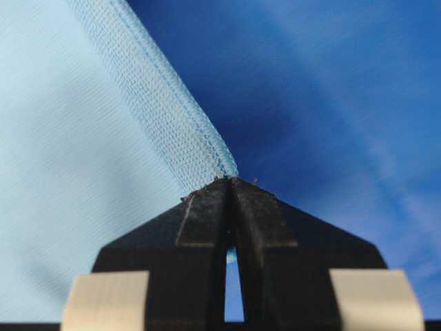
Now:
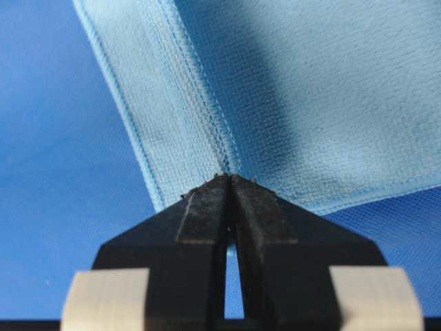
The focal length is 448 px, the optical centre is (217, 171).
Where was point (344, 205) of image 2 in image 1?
out of view
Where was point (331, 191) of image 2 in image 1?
out of view
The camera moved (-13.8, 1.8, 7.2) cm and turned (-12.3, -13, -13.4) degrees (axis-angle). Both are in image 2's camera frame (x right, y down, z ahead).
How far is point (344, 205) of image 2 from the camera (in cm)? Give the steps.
Match in image 1: out of view, so can't triangulate
Estimated depth ≈ 18.0 cm
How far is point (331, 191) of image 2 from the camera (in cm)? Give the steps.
Match in image 1: out of view, so can't triangulate
Estimated depth ≈ 17.9 cm
